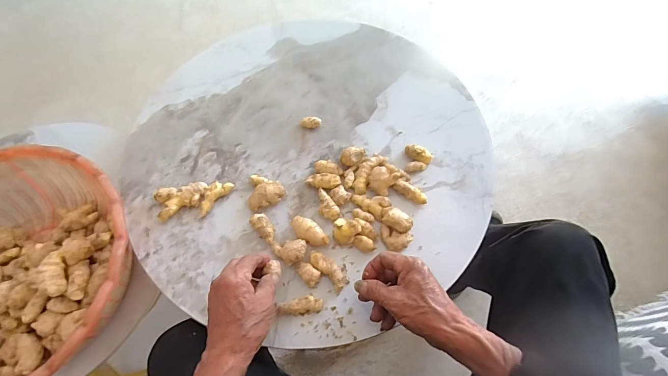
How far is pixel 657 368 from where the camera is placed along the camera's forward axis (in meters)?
0.492

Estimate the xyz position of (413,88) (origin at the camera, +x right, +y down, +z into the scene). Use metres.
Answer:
(0.139, -0.175, 0.626)

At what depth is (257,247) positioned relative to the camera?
51.1cm

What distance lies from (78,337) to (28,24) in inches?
58.58

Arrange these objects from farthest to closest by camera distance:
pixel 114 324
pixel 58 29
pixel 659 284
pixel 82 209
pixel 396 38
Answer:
pixel 58 29, pixel 659 284, pixel 396 38, pixel 82 209, pixel 114 324

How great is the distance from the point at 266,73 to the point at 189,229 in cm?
31.1

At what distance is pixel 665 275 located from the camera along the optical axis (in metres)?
0.878

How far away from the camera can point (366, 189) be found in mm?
538

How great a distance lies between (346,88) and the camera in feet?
2.065

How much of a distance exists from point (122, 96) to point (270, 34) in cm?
75.6

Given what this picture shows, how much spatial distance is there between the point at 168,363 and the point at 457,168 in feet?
1.611

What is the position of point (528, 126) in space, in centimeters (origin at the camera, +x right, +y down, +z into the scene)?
(59.8, -19.0, 109.6)

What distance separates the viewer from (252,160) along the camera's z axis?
567 mm

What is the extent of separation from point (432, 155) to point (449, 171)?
3.8 centimetres

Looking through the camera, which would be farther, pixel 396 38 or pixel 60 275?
pixel 396 38

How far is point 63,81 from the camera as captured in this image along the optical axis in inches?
48.14

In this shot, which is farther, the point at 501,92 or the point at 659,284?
the point at 501,92

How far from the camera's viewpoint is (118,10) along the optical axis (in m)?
1.350

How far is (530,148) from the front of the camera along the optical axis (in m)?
1.080

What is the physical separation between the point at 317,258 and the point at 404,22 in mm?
1216

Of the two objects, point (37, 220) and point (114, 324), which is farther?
point (37, 220)

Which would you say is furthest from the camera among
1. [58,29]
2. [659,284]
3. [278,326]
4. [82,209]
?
[58,29]

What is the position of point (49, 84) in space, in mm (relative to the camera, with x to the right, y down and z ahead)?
(-971, -352, 1219)
